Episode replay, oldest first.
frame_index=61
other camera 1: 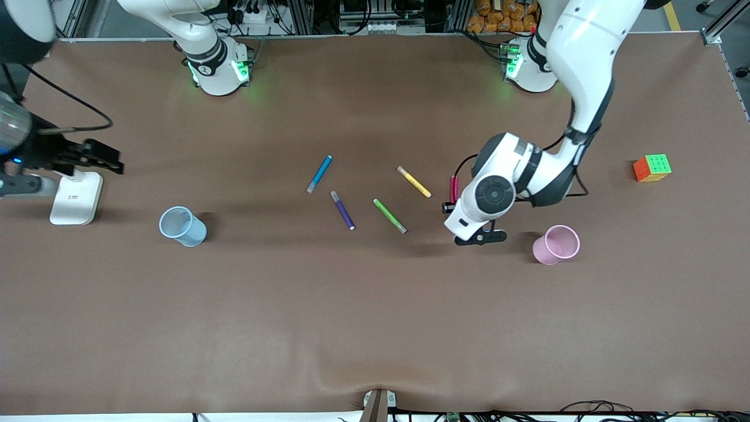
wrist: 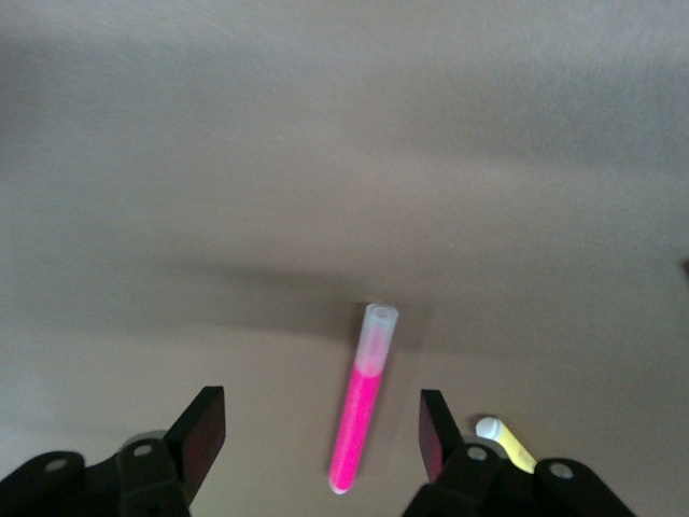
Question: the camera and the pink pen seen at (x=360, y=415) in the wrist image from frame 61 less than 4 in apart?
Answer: no

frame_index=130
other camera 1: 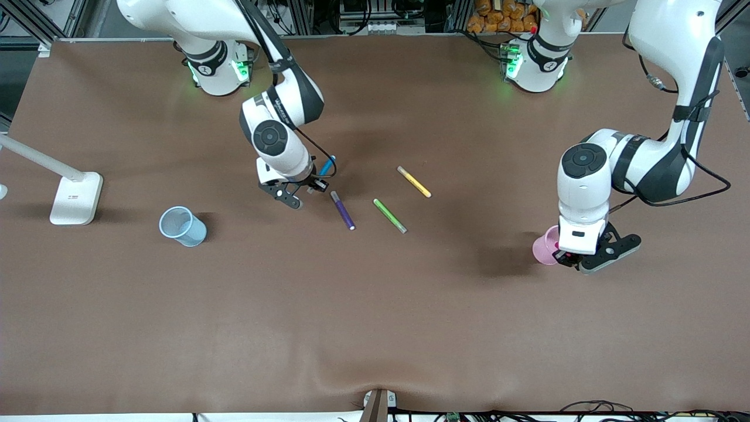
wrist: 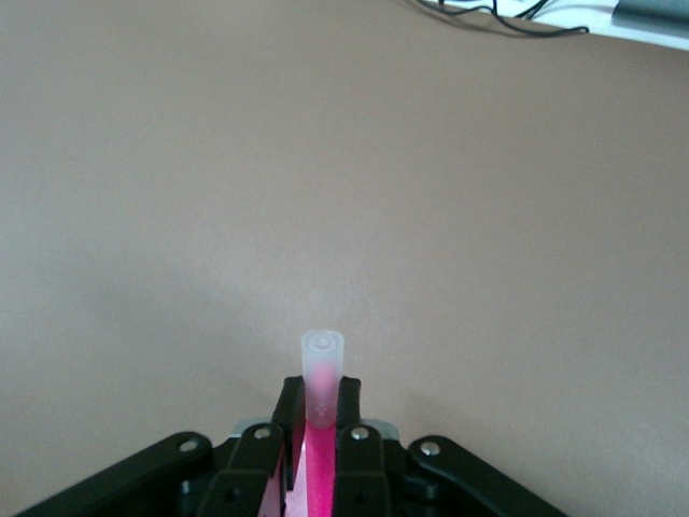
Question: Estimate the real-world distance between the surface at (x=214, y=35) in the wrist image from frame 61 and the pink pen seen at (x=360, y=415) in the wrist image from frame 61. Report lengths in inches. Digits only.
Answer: 8

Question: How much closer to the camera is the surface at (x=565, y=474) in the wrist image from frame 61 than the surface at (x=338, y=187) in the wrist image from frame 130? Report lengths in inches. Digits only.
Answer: 10

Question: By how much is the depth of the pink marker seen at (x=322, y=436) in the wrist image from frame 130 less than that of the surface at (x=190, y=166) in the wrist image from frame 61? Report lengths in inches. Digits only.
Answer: 1

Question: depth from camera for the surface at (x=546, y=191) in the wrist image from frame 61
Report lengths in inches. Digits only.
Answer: 7

